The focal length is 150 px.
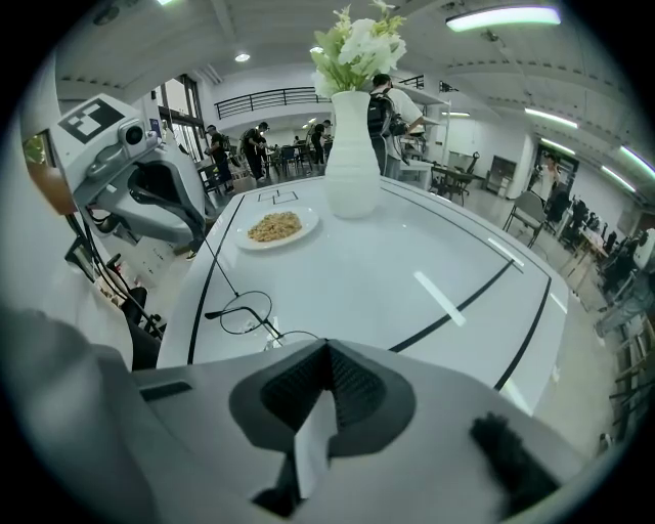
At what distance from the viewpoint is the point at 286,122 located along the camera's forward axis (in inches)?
169.61

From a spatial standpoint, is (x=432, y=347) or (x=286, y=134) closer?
(x=432, y=347)

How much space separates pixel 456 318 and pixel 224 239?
1.205 feet

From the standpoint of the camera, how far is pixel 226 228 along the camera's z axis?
300 mm

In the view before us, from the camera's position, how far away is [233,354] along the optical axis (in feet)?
0.355

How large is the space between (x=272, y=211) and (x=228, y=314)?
0.246 m

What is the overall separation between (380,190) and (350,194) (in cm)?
23.3

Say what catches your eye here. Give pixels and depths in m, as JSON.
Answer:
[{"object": "white table", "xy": [408, 246], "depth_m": 0.207}]

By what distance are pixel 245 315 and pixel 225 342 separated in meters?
0.032

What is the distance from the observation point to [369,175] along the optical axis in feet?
0.714

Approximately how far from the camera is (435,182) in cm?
251.9

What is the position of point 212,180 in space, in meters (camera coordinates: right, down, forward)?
(-2.764, -1.896, 2.801)

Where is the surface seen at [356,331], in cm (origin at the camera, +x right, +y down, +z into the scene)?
(2.1, 5.8, 12.3)

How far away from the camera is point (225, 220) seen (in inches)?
13.36

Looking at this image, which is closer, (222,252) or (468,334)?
(468,334)

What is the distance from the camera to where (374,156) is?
21.0 centimetres

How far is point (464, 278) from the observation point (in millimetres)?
151

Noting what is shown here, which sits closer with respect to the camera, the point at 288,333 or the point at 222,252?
the point at 288,333
